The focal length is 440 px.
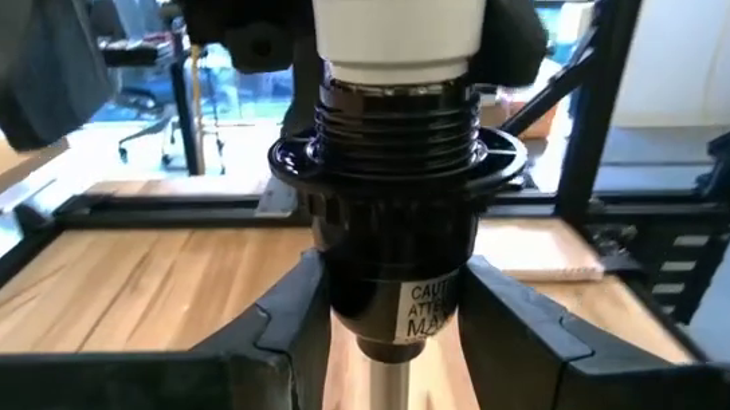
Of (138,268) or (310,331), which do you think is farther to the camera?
(138,268)

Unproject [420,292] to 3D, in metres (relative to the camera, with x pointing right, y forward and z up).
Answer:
(0.011, 0.088, -0.018)

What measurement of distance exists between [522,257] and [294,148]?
46.9 cm

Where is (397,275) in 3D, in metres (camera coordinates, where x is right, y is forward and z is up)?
(0.006, 0.085, -0.014)

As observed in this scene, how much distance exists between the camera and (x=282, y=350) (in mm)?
61

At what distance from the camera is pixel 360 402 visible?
1.161ft

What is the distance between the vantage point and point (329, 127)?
0.276 ft

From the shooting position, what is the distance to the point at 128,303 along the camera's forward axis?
1.470 feet

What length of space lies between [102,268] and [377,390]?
1.659 ft

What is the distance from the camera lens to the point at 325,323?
0.297 feet

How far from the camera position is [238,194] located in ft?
2.11

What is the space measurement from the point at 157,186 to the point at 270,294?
0.67 metres

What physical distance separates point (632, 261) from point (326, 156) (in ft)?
1.76

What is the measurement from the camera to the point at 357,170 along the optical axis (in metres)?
0.08

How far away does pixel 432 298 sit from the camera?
90 millimetres

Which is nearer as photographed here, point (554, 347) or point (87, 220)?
point (554, 347)

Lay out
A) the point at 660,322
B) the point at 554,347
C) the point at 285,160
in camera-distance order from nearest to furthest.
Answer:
the point at 554,347
the point at 285,160
the point at 660,322

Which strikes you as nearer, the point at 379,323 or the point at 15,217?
the point at 379,323

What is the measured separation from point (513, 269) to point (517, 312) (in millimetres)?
446

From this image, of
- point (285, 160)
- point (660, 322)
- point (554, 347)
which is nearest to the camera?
point (554, 347)

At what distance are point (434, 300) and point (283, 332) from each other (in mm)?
37

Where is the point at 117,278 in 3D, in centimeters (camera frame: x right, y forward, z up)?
(-28.4, 48.3, -8.4)

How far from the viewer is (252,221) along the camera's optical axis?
0.59 metres
